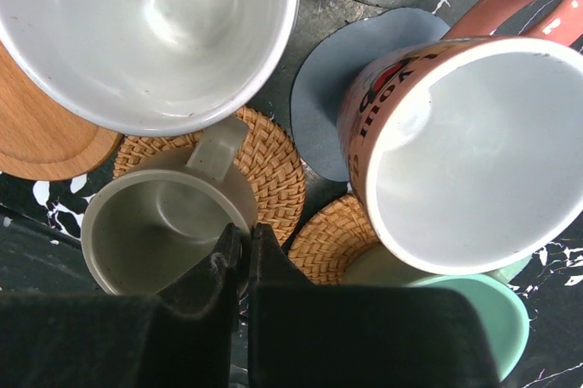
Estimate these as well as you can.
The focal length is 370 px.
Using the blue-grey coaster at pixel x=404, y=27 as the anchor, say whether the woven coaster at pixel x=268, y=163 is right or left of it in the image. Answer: left
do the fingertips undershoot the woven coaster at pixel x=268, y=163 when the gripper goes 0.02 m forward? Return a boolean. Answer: True
